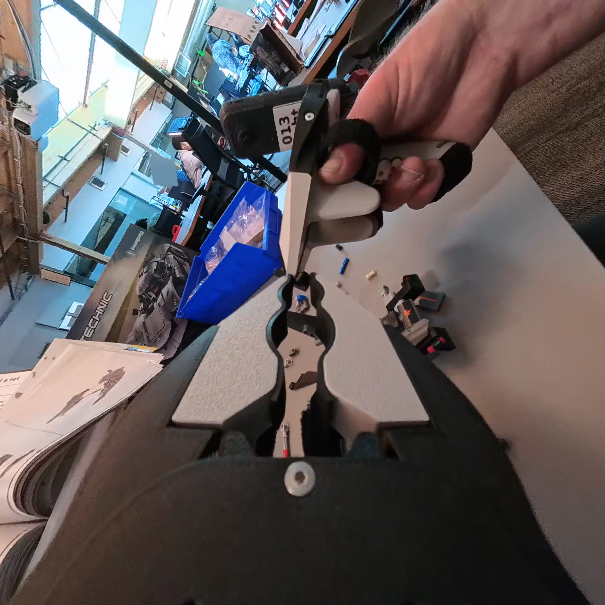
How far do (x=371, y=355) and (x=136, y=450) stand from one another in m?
0.066

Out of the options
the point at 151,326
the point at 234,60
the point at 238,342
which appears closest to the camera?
the point at 238,342

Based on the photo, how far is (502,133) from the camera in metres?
1.085

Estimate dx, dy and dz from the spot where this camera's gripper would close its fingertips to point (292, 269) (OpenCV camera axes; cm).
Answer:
(-0.6, -0.5, 0.5)

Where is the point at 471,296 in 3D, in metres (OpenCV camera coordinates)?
(0.137, -0.005, 0.206)

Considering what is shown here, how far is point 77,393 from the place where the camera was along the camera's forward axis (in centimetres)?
39.0

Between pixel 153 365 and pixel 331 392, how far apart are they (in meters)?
0.431

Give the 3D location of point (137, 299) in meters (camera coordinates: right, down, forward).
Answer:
(-0.373, -0.007, 0.574)

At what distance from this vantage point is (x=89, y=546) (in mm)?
41

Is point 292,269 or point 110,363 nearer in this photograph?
point 292,269

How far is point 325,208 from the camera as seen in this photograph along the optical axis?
162 mm

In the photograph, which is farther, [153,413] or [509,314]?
[509,314]

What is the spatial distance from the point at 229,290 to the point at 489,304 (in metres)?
0.448

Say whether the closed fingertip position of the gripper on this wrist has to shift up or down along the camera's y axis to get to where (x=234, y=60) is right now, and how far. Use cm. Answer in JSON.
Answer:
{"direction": "up", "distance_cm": 332.9}

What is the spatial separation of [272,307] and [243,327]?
16 mm

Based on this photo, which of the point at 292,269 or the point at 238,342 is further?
the point at 292,269

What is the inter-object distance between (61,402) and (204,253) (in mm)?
439

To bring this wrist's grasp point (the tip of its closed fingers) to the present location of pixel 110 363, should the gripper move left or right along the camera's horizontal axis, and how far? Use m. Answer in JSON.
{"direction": "left", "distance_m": 0.325}

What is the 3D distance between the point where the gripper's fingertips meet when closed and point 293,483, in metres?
0.113

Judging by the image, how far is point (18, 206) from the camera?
4.894m

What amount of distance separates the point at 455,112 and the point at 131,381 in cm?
48.7

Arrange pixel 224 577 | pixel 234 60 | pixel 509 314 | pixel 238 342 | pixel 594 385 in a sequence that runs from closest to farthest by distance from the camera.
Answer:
pixel 224 577, pixel 238 342, pixel 594 385, pixel 509 314, pixel 234 60

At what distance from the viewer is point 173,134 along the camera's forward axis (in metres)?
2.727

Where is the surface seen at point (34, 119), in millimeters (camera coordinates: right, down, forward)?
(-3336, -2280, 3164)

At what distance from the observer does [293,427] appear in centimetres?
30.5

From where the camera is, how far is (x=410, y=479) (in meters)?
0.049

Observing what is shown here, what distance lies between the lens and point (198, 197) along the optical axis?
2.345 meters
